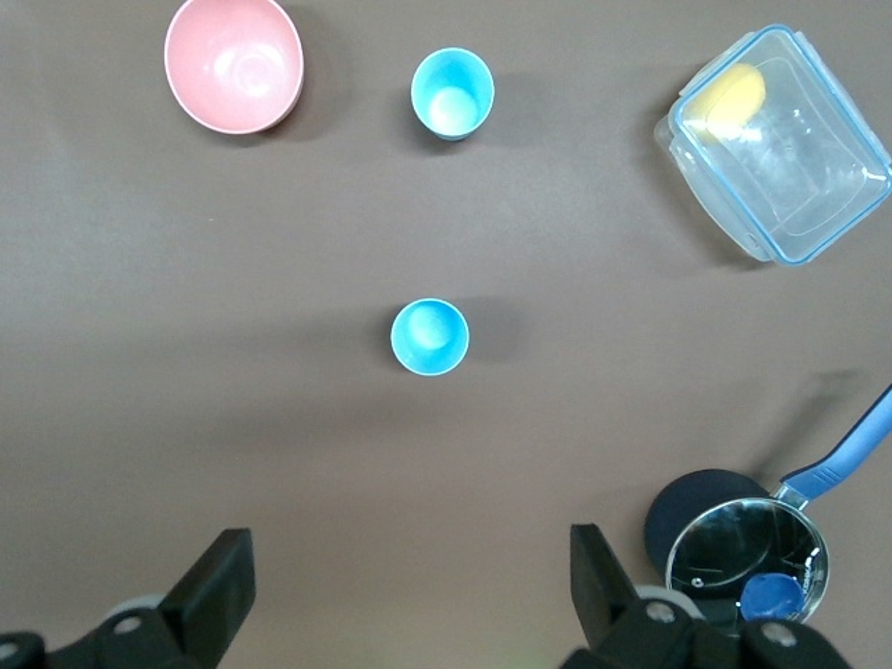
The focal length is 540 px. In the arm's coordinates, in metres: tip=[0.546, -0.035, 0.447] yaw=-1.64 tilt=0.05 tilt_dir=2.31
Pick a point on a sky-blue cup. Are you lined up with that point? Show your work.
Sky-blue cup: pixel (428, 333)
Spot straight below the gripper: (450, 329)
Error right in the image: about -0.026 m
Error up in the image: about -0.006 m
Image right, in the arm's axes = (cos(yaw), sin(yaw)) = (cos(-1.64), sin(-1.64)) = (-0.069, -0.998)
Image up, in the arm's axes = (-sin(yaw), cos(yaw)) = (0.998, -0.069)
Move = error right * image right + error up * image up = -0.026 * (-0.069, -0.998) + (-0.006) * (0.998, -0.069) = (-0.004, 0.026) m
Goal = tip + move = (0.546, -0.035) + (-0.004, 0.026) = (0.542, -0.009) m
Length of the move = sqrt((-0.004)^2 + 0.026^2) = 0.026 m
Lined up (within 0.02 m)? 0.026 >= 0.02, so no
